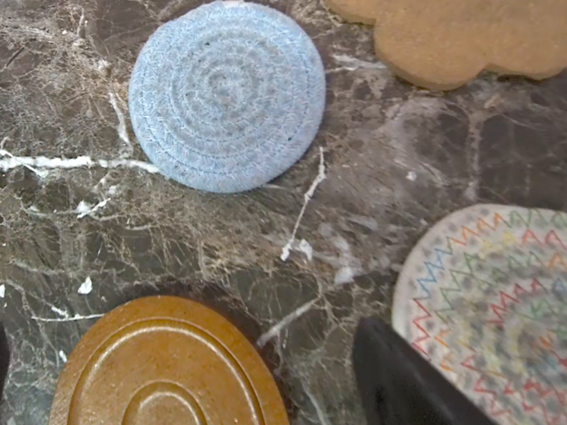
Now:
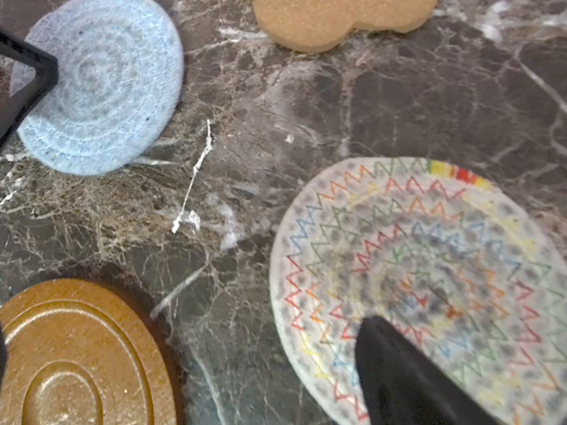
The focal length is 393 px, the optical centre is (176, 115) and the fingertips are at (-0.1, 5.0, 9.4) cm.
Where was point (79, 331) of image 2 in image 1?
[184, 353]
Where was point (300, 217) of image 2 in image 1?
[428, 260]
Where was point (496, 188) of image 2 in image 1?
out of view
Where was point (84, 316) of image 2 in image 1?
[190, 338]
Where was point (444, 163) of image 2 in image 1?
out of view
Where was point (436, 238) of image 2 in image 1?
out of view
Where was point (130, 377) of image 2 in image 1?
[241, 407]
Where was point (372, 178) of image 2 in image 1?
[508, 227]
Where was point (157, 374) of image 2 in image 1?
[273, 407]
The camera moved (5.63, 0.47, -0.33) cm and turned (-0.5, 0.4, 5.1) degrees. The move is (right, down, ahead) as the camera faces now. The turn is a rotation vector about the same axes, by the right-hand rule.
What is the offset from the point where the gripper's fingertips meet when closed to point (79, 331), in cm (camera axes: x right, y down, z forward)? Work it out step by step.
Match in image 1: (184, 353)
Lens distortion: small
Without the rotation = (184, 353) rotated by (0.5, -0.4, -5.1) degrees = (202, 347)
Disparity in x = 202 - 79 = 123 px
Pixels from centre = 202 - 176 = 26 px
Depth = (focal length * move right - pixels from centre * move ahead) / disparity = (393 * 5.63 - 26 * (-0.33)) / 123 = (2212.59 - (-8.58)) / 123 = 2221.17 / 123 = 18.1 cm
Right of the camera ≈ -4.5 cm
Down from the camera ≈ 9.4 cm
Offset = (right, down, depth) - fingertips = (-4.5, 9.4, 18.1) - (-0.1, 5.0, 9.4) = (-4.4, 4.4, 8.7) cm
Between the fingers? no
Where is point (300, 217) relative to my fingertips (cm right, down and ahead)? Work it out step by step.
Match in image 1: (428, 260)
Lens distortion: small
Without the rotation = (428, 260) rotated by (0.5, -0.4, -5.1) degrees = (435, 233)
Disparity in x = 435 - 300 = 135 px
Pixels from centre = 435 - 176 = 259 px
Depth = (focal length * move right - pixels from centre * move ahead) / disparity = (393 * 5.63 - 259 * (-0.33)) / 135 = (2212.59 - (-85.47)) / 135 = 2298.06 / 135 = 17.0 cm
Right of the camera ≈ 5.4 cm
Down from the camera ≈ 4.1 cm
Offset = (right, down, depth) - fingertips = (5.4, 4.1, 17.0) - (-0.1, 5.0, 9.4) = (5.5, -0.9, 7.6) cm
Between the fingers? no
